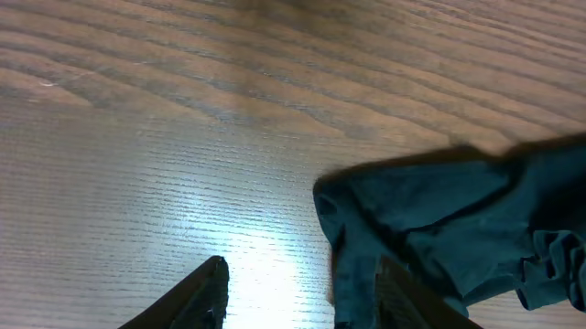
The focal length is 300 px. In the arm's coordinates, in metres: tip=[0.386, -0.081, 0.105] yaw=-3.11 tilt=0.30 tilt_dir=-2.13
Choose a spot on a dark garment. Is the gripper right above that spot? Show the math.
Dark garment: pixel (477, 222)
Going straight down, the gripper lands at: (265, 179)
Gap right in the image ≈ 0.158 m
Gap up in the image ≈ -0.035 m
Image right, in the arm's axes = (cos(yaw), sin(yaw)) = (cos(-3.11), sin(-3.11)) = (-1.000, -0.032)
Image up, in the arm's axes = (-sin(yaw), cos(yaw)) = (0.032, -1.000)
Move = gap right · image right + gap up · image up = 0.158 · (-1.000, -0.032) + (-0.035) · (0.032, -1.000) = (-0.159, 0.030) m
New position = tip + move = (0.386, -0.081) + (-0.159, 0.030) = (0.227, -0.051) m
Distance to move = √((-0.159)² + 0.030²) = 0.162 m
Lined up (within 0.02 m)? 0.162 ≥ 0.02, so no
